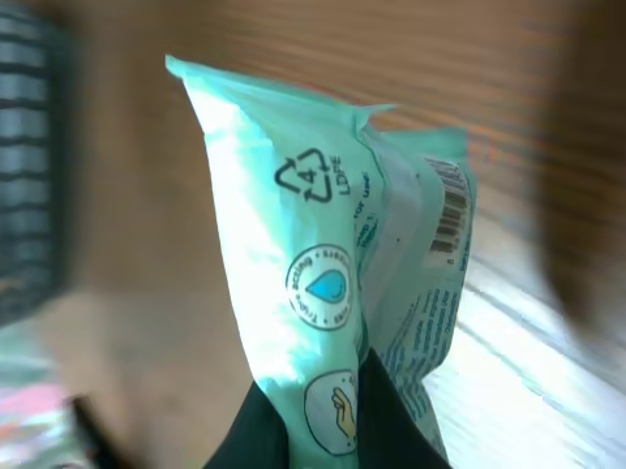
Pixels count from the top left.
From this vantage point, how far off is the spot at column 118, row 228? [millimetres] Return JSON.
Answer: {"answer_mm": 388}
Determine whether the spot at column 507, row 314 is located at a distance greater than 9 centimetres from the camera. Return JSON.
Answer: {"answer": true}
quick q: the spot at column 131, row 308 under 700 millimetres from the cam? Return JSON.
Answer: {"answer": true}
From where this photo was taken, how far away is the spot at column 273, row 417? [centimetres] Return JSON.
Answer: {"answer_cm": 6.4}
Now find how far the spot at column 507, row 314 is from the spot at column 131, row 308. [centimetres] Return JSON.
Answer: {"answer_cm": 34.6}
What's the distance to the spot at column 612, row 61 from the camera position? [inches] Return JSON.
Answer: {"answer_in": 4.8}
